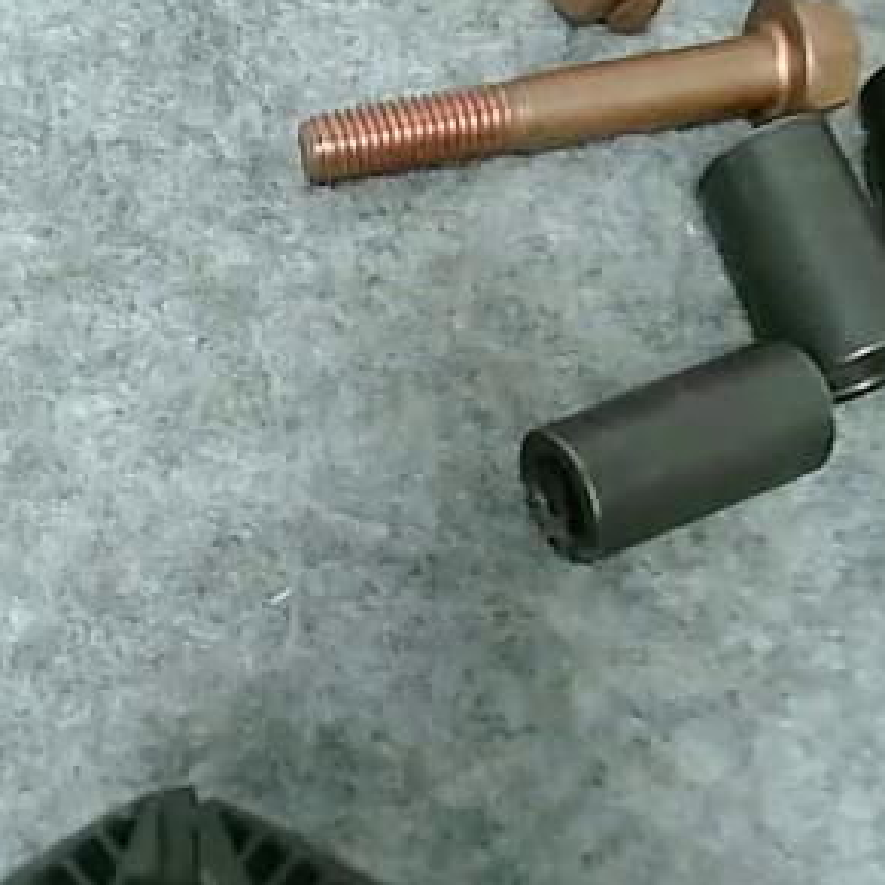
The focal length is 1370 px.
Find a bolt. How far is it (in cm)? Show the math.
Pixel: (576, 107)
Edges: (300, 136), (857, 39)
Apparent span = sqrt((857 - 300)**2 + (136 - 39)**2) = 565 px
Real span ~ 7.6 cm
Distance from the camera = focal length * real span / apparent span = 1370 * 7.6 / 565 = 18.4 cm
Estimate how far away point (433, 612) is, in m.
0.172
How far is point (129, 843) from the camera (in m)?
0.129
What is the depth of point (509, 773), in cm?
16.6
